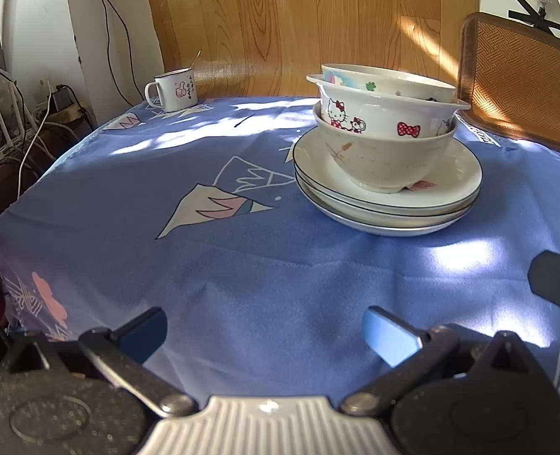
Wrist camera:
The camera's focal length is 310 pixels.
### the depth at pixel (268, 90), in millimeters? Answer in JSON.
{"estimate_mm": 669}

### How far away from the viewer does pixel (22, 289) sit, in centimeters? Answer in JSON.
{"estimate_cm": 30.2}

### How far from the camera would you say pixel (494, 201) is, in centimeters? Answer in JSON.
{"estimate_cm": 26.9}

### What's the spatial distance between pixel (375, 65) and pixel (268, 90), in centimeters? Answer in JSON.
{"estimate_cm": 25.0}

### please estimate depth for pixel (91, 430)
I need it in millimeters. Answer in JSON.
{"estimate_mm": 43}

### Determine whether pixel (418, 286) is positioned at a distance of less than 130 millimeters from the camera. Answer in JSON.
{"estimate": false}

